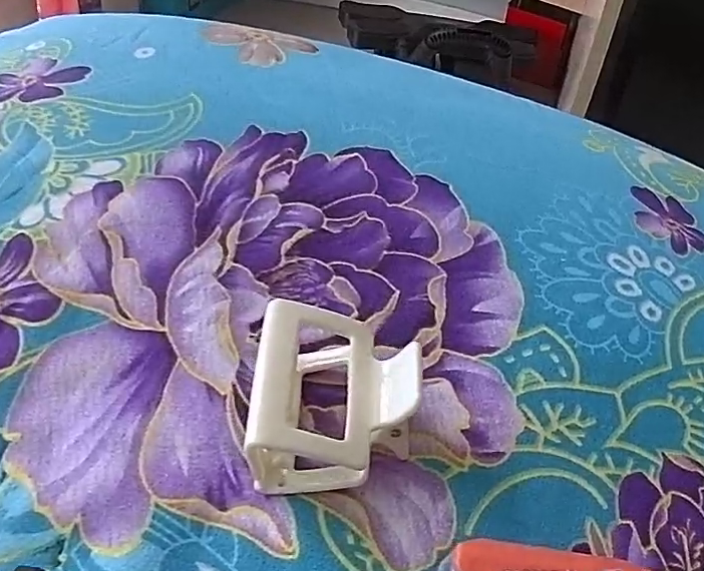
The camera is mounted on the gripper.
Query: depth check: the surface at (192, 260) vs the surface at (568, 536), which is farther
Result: That would be the surface at (192, 260).
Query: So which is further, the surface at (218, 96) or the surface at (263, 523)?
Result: It's the surface at (218, 96).
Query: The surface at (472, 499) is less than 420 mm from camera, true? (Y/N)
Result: Y
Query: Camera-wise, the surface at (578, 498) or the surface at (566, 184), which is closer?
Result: The surface at (578, 498) is closer.
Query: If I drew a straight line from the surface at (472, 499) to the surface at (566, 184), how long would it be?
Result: Roughly 177 mm in a straight line.
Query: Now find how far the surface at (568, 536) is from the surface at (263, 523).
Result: Looks like 94 mm.
